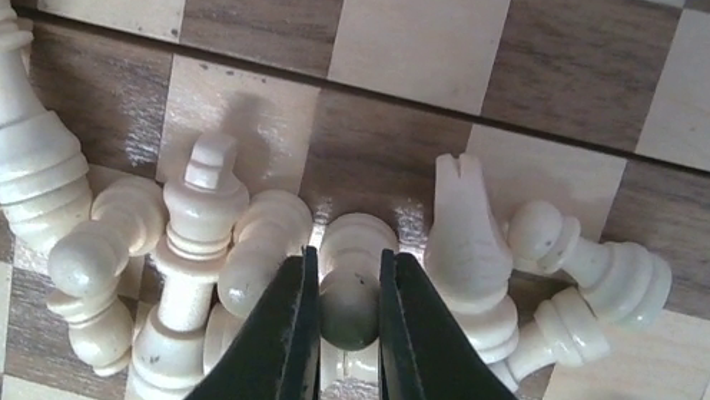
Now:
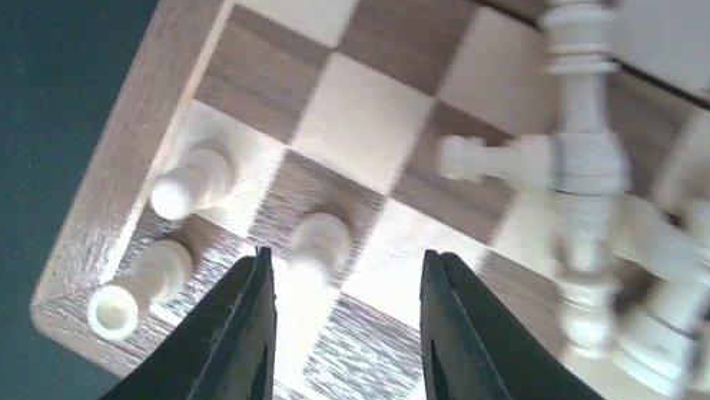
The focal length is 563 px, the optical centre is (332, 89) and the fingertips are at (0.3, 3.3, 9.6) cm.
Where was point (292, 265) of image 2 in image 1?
out of view
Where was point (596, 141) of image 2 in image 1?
[17, 133]
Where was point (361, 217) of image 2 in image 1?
out of view
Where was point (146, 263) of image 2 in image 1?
out of view
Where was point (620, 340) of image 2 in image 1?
[133, 349]
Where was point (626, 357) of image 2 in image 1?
[132, 371]
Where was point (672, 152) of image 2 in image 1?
[160, 115]
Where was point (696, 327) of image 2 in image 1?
[199, 322]
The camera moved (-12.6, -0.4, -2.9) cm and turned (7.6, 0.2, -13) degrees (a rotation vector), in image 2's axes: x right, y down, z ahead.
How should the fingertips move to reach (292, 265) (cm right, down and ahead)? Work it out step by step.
In image 1: out of view, so can't triangulate
Depth: about 13.1 cm
Right of the camera = (x - centre x) * depth / focal length = (292 - 332) * 13.1 / 563 = -0.9 cm
Down from the camera = (y - centre y) * depth / focal length = (265 - 89) * 13.1 / 563 = 4.1 cm
From the fingertips = (right, down, depth) - fingertips = (-0.9, 4.1, 13.1) - (0.3, 3.3, 9.6) = (-1.2, 0.8, 3.5) cm
Between the fingers? no
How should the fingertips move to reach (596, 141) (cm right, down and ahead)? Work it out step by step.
In image 1: (17, 133)
Lens distortion: small
Without the rotation = (17, 133) rotated by (-7.6, -0.2, 13) degrees = (1, 135)
Parallax in x = 1 - 596 = -595 px
Pixels from centre = 1 - 332 = -331 px
Depth = (focal length * move right - pixels from centre * move ahead) / parallax = (563 * (-12.6) - (-331) * (-2.9)) / (-595) = (-7093.8 - 959.9) / (-595) = -8053.7 / (-595) = 13.5 cm
Right of the camera = (x - centre x) * depth / focal length = (596 - 332) * 13.5 / 563 = 6.3 cm
Down from the camera = (y - centre y) * depth / focal length = (141 - 89) * 13.5 / 563 = 1.2 cm
From the fingertips = (right, down, depth) - fingertips = (6.3, 1.2, 13.5) - (0.3, 3.3, 9.6) = (6.0, -2.1, 3.9) cm
Between the fingers? no
